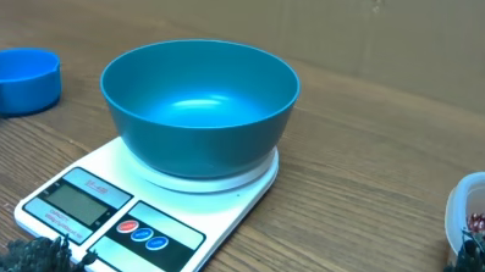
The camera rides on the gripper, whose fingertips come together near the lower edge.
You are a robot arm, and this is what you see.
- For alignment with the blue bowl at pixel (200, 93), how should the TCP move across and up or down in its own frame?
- Go 0.069 meters left and 0.083 meters down.
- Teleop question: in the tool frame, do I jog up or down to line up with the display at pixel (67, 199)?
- Go down.
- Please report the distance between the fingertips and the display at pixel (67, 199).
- approx 0.273 meters
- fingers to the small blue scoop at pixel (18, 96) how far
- Close to 0.427 meters.
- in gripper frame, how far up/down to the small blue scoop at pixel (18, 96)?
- It's 0.089 meters down.
